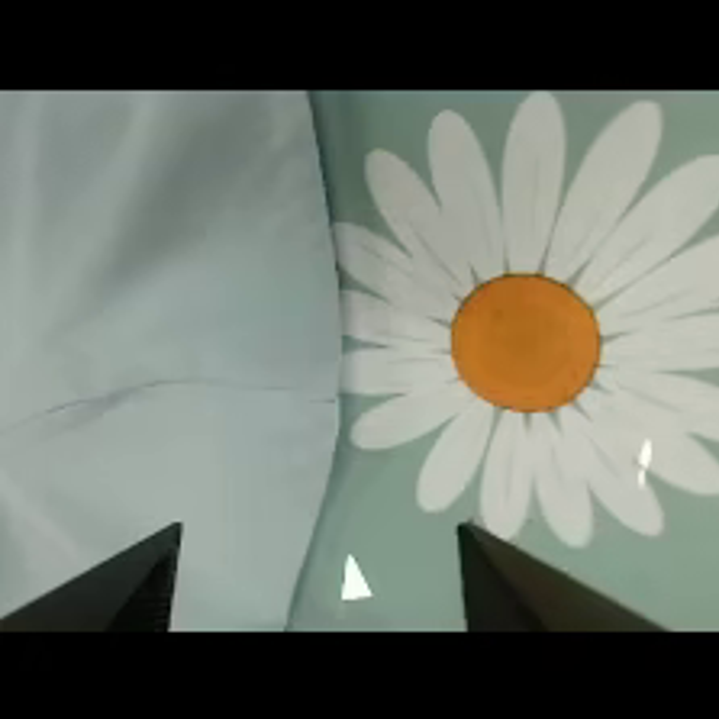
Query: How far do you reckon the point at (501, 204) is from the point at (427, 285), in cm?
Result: 2.8 cm
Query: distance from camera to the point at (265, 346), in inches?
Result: 8.7 in
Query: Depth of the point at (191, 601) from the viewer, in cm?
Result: 27.1 cm
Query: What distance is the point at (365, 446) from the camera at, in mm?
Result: 222 mm
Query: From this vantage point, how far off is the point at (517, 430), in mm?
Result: 201 mm
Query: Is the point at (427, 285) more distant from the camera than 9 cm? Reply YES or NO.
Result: YES
